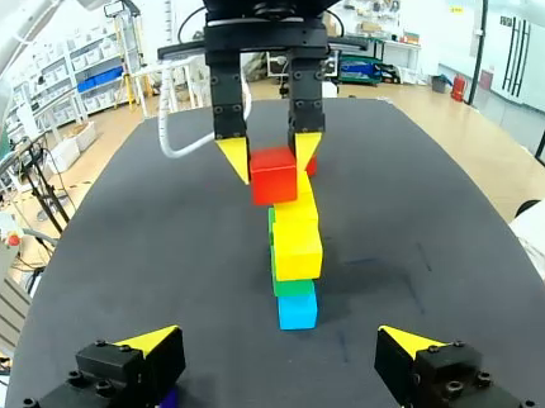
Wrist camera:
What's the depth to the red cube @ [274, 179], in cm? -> 18.0 cm.
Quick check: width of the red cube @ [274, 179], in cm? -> 3.0 cm.
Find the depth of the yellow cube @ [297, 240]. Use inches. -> 6.9 in.
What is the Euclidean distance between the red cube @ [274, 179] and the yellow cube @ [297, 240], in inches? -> 1.7 in.
